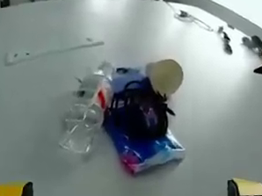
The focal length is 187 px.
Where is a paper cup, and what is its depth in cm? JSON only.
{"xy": [165, 75], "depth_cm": 34.9}
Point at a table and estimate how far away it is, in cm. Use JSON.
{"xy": [2, 108], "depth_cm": 29.2}
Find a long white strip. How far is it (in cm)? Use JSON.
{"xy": [54, 52], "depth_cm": 46.0}
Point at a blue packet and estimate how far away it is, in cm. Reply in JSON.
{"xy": [149, 149], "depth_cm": 28.1}
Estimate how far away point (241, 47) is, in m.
0.977
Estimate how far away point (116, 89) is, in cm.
37.9
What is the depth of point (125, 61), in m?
0.492
